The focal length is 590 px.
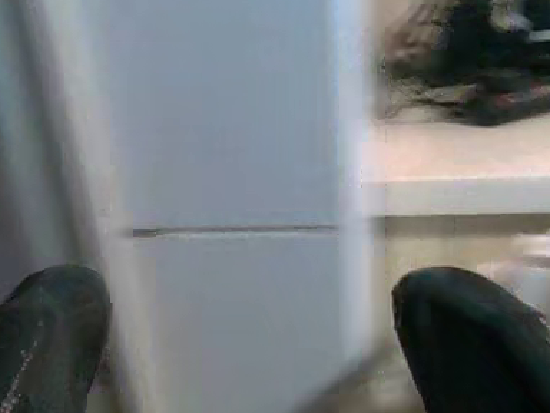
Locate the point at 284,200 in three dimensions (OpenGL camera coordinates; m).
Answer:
(0.004, 0.003, -0.307)

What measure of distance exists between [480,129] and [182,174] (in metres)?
0.42

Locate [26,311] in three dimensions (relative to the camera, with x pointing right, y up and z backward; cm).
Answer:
(-3.3, -1.4, -7.4)

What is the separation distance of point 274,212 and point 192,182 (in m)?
0.05

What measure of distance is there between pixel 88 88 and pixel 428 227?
0.36m

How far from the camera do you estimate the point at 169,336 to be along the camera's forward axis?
350 mm

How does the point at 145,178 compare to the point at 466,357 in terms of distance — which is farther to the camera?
the point at 145,178

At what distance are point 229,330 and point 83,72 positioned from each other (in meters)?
0.17

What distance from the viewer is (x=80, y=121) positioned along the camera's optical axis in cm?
29.6

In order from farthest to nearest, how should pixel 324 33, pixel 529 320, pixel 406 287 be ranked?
pixel 324 33 → pixel 406 287 → pixel 529 320

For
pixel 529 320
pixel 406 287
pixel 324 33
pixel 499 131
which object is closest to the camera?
pixel 529 320

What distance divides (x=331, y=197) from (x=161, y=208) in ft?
0.31

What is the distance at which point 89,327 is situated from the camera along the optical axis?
0.291 feet

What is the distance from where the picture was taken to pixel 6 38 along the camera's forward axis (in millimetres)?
283

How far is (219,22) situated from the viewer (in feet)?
0.91

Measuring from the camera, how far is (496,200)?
530 millimetres

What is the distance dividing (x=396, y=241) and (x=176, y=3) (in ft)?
1.15

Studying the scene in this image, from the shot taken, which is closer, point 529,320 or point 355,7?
point 529,320

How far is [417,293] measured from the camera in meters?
0.10

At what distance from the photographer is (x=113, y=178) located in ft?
1.02

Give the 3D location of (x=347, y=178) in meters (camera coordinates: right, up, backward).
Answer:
(0.036, 0.014, -0.299)

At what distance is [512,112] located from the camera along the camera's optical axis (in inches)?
26.06

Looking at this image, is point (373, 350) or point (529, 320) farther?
point (373, 350)
